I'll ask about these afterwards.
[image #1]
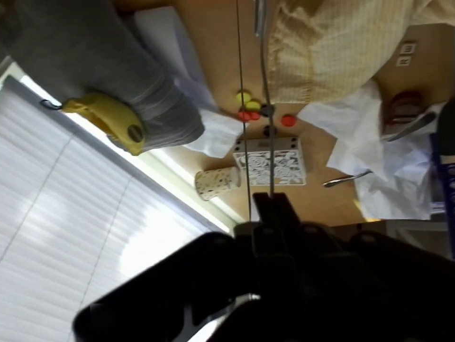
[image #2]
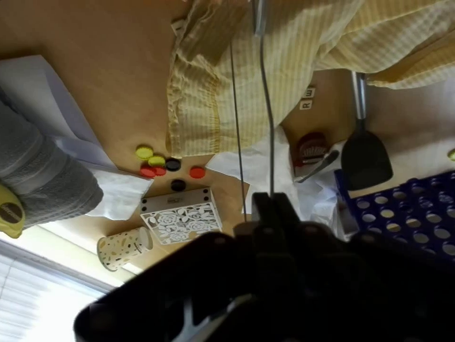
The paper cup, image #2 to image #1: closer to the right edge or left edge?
Right edge.
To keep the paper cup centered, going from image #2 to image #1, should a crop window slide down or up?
Up.
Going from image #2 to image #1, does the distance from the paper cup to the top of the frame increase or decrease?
Decrease.
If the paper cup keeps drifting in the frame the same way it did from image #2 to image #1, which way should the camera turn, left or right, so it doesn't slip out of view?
Right.
